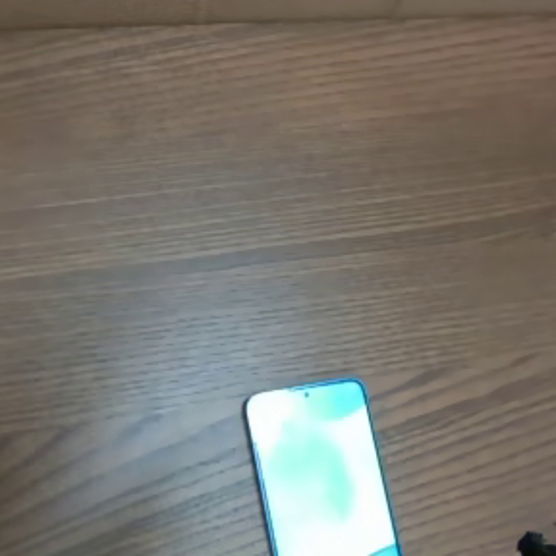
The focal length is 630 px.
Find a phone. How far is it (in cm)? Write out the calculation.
Location: (331, 522)
Edges: (269, 536), (390, 512)
Span in pixels = sqrt((390 - 269)**2 + (536 - 512)**2) = 123 px
Physical span ~ 7.4 cm
Depth = focal length * physical span / span in pixels = 630 * 7.4 / 123 = 37.9 cm
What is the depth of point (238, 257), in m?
0.393
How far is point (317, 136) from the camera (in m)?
0.420
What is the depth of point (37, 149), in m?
0.384
